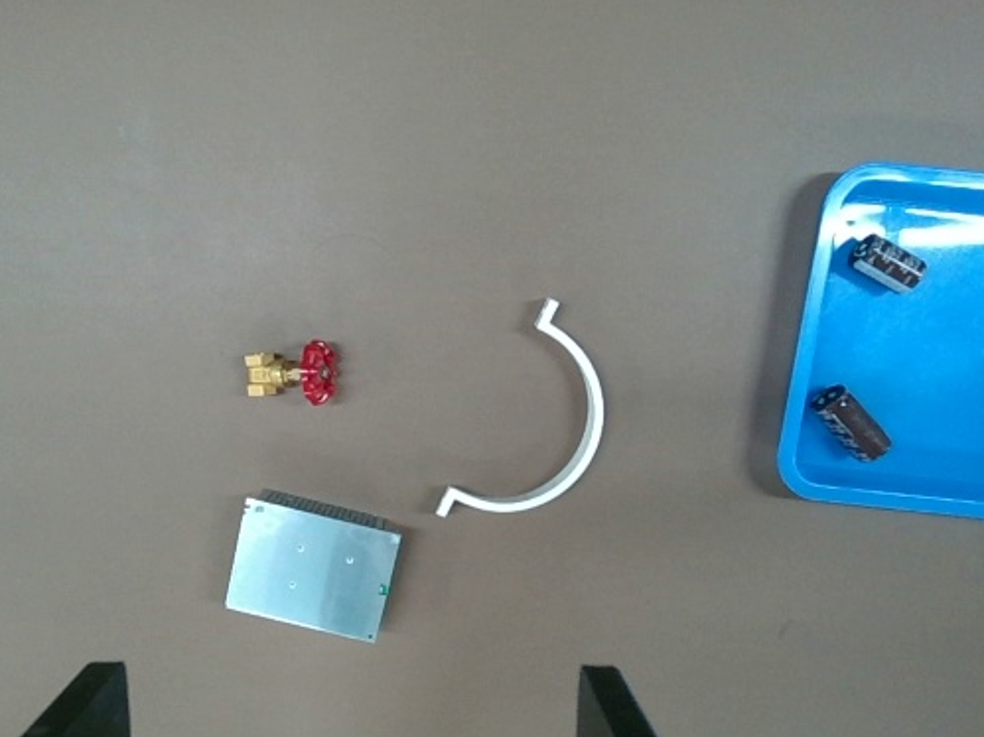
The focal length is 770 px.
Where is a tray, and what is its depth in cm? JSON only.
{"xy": [947, 432], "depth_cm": 62.3}
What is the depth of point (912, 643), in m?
0.654
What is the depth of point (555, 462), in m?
0.644
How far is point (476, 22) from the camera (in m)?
0.591
